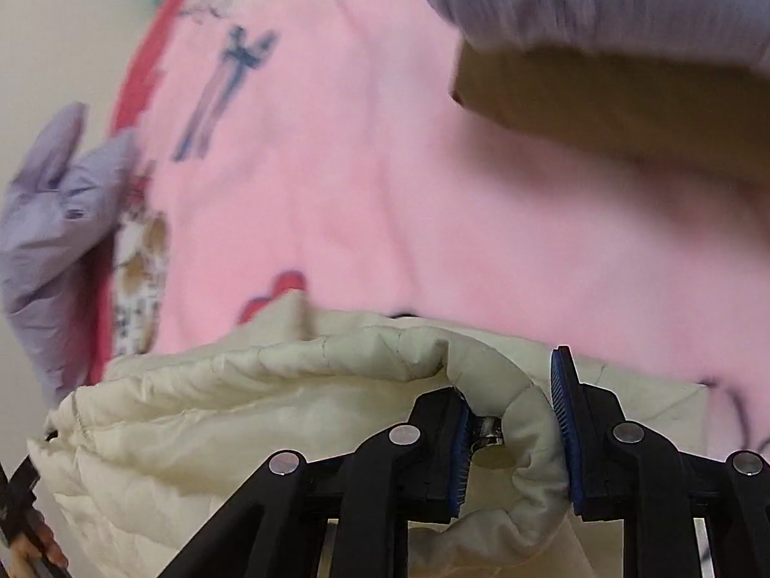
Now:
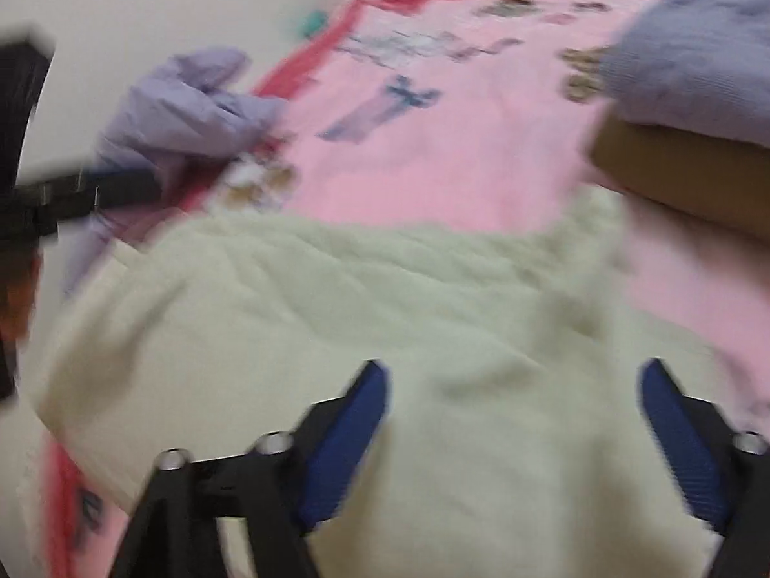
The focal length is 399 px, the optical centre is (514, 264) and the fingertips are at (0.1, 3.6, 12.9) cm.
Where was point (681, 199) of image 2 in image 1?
[622, 142]
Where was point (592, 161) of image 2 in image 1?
[460, 104]
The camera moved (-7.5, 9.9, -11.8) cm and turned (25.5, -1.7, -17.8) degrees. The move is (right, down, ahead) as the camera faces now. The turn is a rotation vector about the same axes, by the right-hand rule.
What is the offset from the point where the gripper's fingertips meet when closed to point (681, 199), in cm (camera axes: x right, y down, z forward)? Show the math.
In image 1: (622, 142)
Lens distortion: small
Without the rotation = (622, 142) rotated by (-25.5, 1.7, 17.8) degrees = (637, 361)
Shift in y = 361 - 199 = 162 px
Pixels from centre = 361 - 264 = 97 px
Depth = (focal length · move down - pixels from centre · move ahead) / shift = (399 · 9.9 - 97 · (-11.8)) / 162 = (3950.1 - (-1144.6)) / 162 = 5094.7 / 162 = 31.4 cm
Right of the camera ≈ 14.2 cm
Down from the camera ≈ -5.5 cm
Offset = (right, down, depth) - fingertips = (14.2, -5.5, 31.4) - (0.1, 3.6, 12.9) = (14.1, -9.1, 18.5) cm
Between the fingers? no
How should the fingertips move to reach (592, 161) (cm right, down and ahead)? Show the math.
In image 1: (460, 104)
Lens distortion: small
Without the rotation = (460, 104) rotated by (-25.5, 1.7, 17.8) degrees = (497, 281)
Shift in y = 281 - 161 = 120 px
Pixels from centre = 281 - 264 = 17 px
Depth = (focal length · move down - pixels from centre · move ahead) / shift = (399 · 9.9 - 17 · (-11.8)) / 120 = (3950.1 - (-200.6)) / 120 = 4150.7 / 120 = 34.6 cm
Right of the camera ≈ 7.1 cm
Down from the camera ≈ -9.2 cm
Offset = (right, down, depth) - fingertips = (7.1, -9.2, 34.6) - (0.1, 3.6, 12.9) = (7.0, -12.8, 21.7) cm
Between the fingers? no
